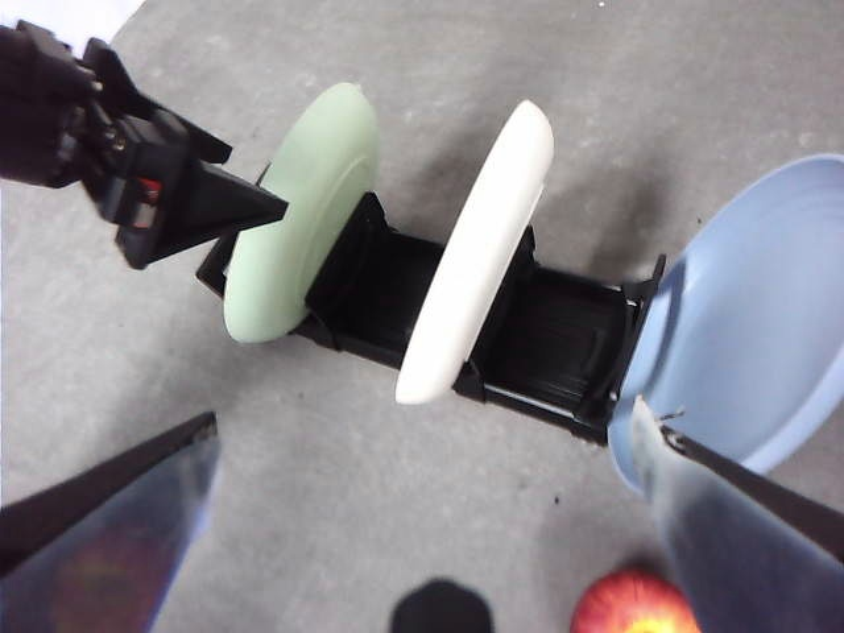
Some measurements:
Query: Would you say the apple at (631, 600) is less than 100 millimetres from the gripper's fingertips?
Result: No.
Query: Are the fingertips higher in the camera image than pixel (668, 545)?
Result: Yes.
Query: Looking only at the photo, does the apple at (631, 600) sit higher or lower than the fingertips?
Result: Lower.
